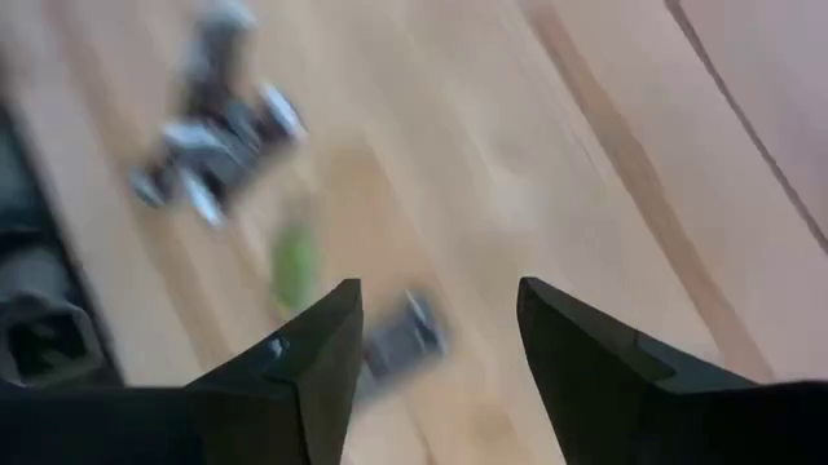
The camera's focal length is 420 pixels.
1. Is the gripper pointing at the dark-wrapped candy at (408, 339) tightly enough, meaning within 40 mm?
nope
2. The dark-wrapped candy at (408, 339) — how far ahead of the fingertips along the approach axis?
0.066 m
